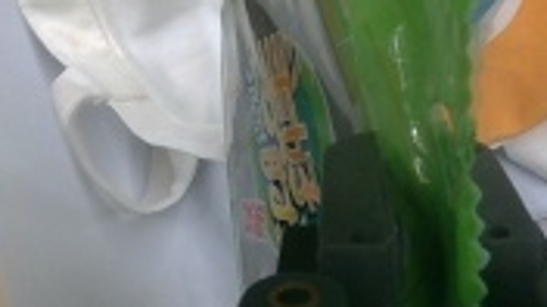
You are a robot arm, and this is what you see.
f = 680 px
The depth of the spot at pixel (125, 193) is 32.2 centimeters.
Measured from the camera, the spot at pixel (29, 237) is 32.5 centimeters away.
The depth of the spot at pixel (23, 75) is 33.5 centimeters.
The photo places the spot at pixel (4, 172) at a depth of 33.0 centimeters.
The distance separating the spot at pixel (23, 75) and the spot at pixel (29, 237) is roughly 7.7 centimeters.
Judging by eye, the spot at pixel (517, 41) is 29.5 centimeters from the camera.
